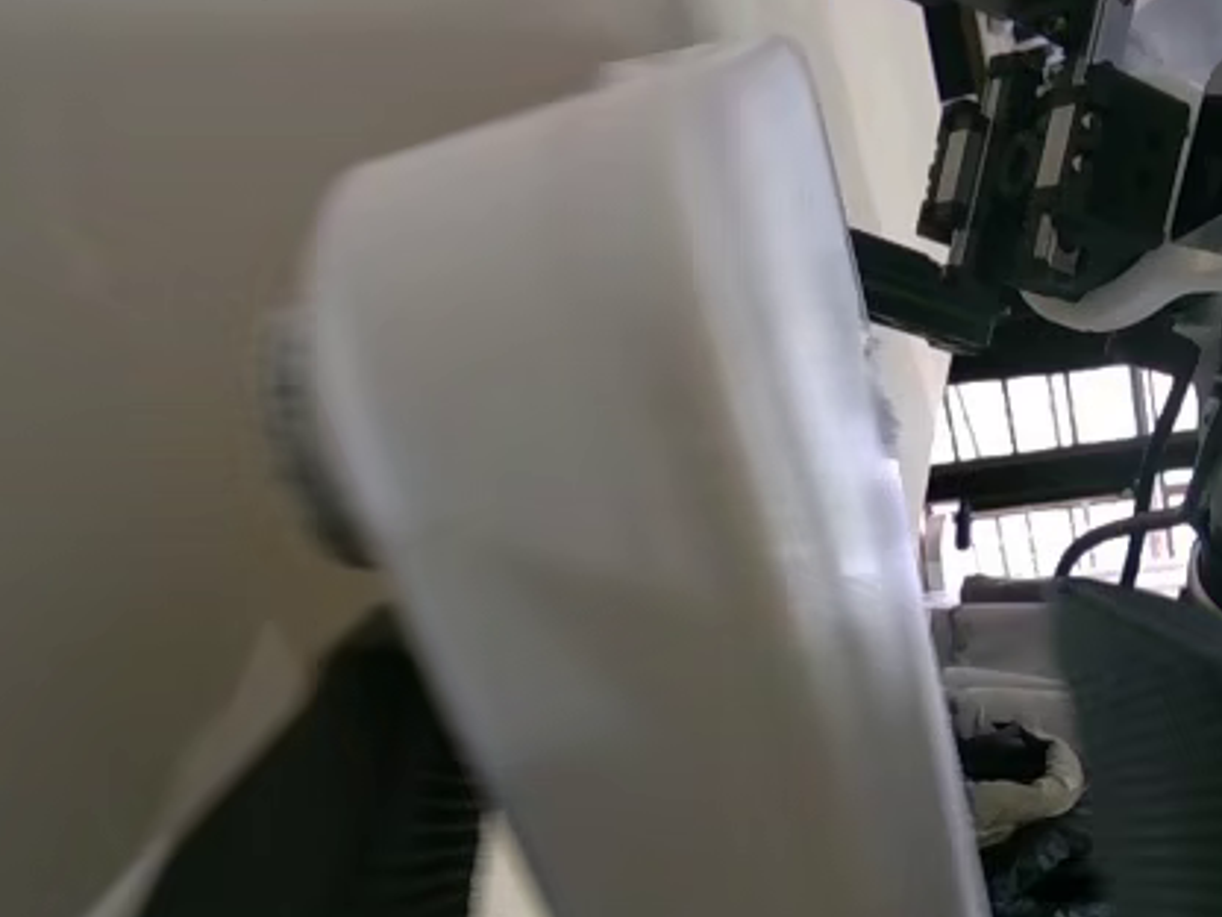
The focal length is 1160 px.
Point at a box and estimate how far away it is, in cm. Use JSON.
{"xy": [665, 642], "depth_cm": 6.9}
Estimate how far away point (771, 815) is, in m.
0.07
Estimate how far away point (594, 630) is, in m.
0.07
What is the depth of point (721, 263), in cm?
6.5
